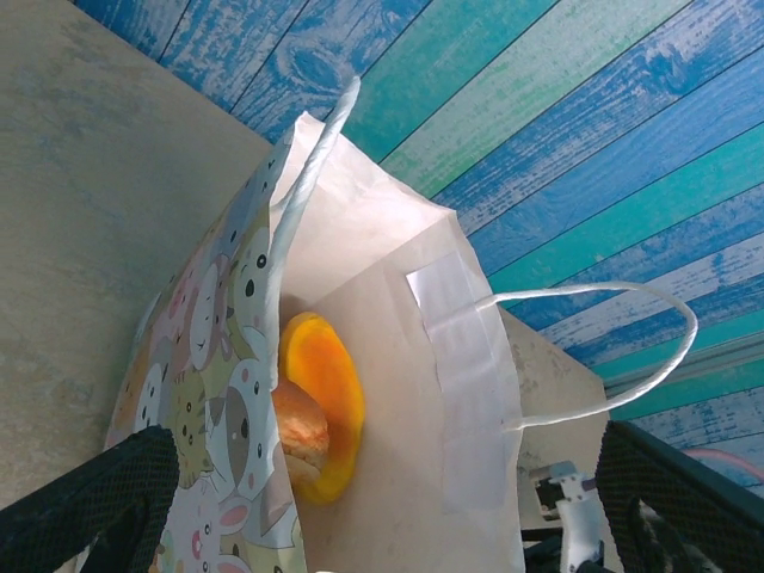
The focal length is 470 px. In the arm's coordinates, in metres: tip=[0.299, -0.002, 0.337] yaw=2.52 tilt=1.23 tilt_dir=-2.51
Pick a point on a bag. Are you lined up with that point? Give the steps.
Bag: pixel (380, 259)
Where the gripper would land, going straight down: (52, 568)
Error right in the picture ~ 0.099 m
Error up in the picture ~ 0.180 m
Picture right, in the arm's axes = (cos(yaw), sin(yaw)) = (cos(2.52), sin(2.52)) = (-0.813, 0.582)
Picture up, in the arm's axes = (-sin(yaw), cos(yaw)) = (-0.582, -0.813)
Move = error right * picture right + error up * picture up = 0.099 * (-0.813, 0.582) + 0.180 * (-0.582, -0.813) = (-0.185, -0.089) m
Target = tip + move = (0.299, -0.002) + (-0.185, -0.089) = (0.114, -0.091) m
Length of the move = sqrt((-0.185)**2 + (-0.089)**2) = 0.205 m
Lined up (within 0.02 m)? 0.205 >= 0.02, so no
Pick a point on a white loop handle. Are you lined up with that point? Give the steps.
White loop handle: pixel (494, 297)
Where the gripper would land, going straight down: (52, 568)
Error right in the picture ~ 0.131 m
Error up in the picture ~ 0.127 m
Picture right, in the arm's axes = (cos(yaw), sin(yaw)) = (cos(2.52), sin(2.52)) = (-0.813, 0.582)
Picture up, in the arm's axes = (-sin(yaw), cos(yaw)) = (-0.582, -0.813)
Move = error right * picture right + error up * picture up = 0.131 * (-0.813, 0.582) + 0.127 * (-0.582, -0.813) = (-0.180, -0.027) m
Target = tip + move = (0.299, -0.002) + (-0.180, -0.027) = (0.119, -0.029) m
Length of the move = sqrt((-0.180)**2 + (-0.027)**2) = 0.182 m
Lined up (within 0.02 m)? 0.182 >= 0.02, so no
